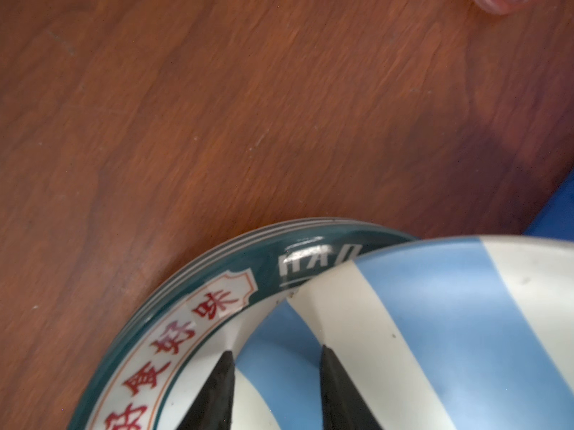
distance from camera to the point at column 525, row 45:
15 cm.
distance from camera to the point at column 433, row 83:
13 cm.
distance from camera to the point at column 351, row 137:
12 cm.
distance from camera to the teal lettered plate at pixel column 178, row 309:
8 cm.
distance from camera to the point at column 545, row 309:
7 cm.
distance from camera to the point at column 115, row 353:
7 cm.
